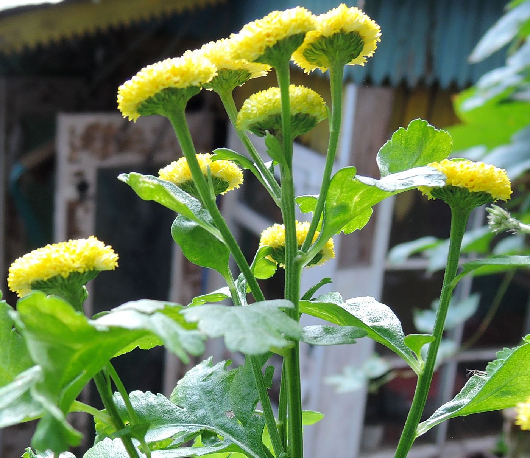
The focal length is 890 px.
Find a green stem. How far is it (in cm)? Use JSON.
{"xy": [209, 202], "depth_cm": 27.1}
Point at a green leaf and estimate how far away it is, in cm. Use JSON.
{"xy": [73, 354], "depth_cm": 22.6}
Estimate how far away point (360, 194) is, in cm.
27.3
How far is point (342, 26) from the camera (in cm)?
28.1
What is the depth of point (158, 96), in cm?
26.6
